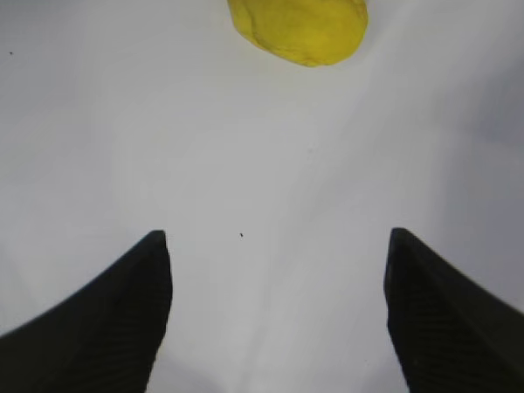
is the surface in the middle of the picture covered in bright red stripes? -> no, it's a plain pale surface with just a few tiny dark specks.
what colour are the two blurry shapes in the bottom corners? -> black or very dark grey
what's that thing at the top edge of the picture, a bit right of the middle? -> it's a yellow object with a rounded lower edge, partly cut off by the frame, but i can't tell exactly what it is.
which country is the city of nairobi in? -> nairobi is in kenya.
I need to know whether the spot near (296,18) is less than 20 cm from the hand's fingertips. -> Yep
